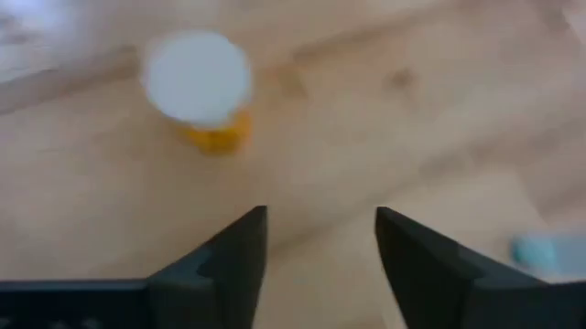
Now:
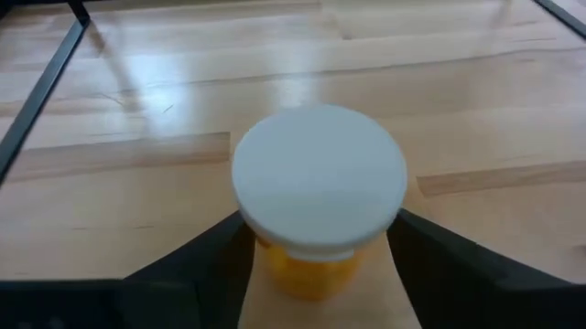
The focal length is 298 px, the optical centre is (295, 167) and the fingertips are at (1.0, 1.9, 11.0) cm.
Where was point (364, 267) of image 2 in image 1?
[256, 129]
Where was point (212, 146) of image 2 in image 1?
[120, 61]
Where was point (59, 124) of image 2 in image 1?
out of view
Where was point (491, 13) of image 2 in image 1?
out of view
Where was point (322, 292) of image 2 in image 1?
[230, 147]
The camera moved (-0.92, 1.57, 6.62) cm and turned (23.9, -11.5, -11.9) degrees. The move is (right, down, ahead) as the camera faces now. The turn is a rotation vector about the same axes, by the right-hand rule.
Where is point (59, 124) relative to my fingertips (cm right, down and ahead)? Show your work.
In image 1: out of view, so can't triangulate
Estimated depth ~ 18.4 cm
Right of the camera ~ -14.8 cm
Down from the camera ~ -2.7 cm
Offset = (right, down, depth) - fingertips = (-14.8, -2.7, 18.4) - (1.0, 1.9, 11.0) = (-15.8, -4.6, 7.4) cm
Between the fingers? no
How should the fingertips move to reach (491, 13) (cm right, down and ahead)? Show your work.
In image 1: out of view, so can't triangulate
Estimated depth ~ 25.0 cm
Right of the camera ~ 16.7 cm
Down from the camera ~ -13.2 cm
Offset = (right, down, depth) - fingertips = (16.7, -13.2, 25.0) - (1.0, 1.9, 11.0) = (15.7, -15.1, 14.0) cm
Between the fingers? no
